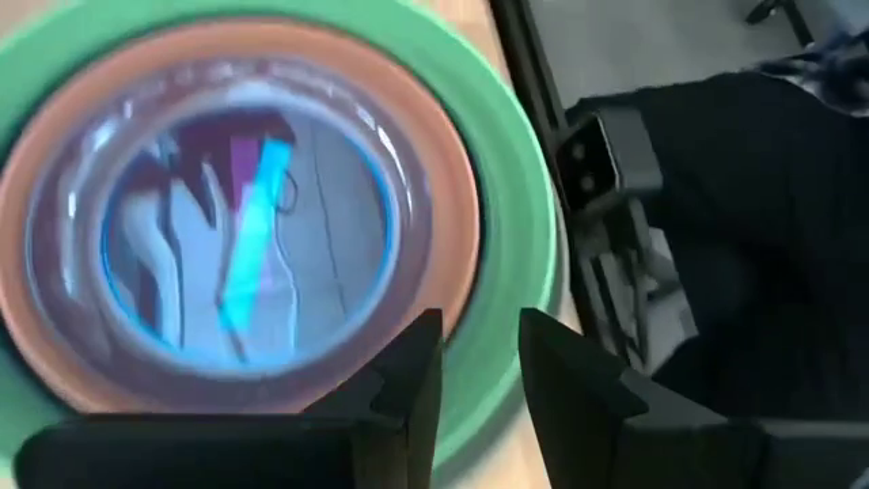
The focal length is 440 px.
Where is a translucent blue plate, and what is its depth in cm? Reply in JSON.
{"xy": [245, 245], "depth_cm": 19.1}
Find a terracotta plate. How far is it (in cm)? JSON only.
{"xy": [435, 177], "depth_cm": 20.7}
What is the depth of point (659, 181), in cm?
21.4
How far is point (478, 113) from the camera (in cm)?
23.4
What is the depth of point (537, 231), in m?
0.208
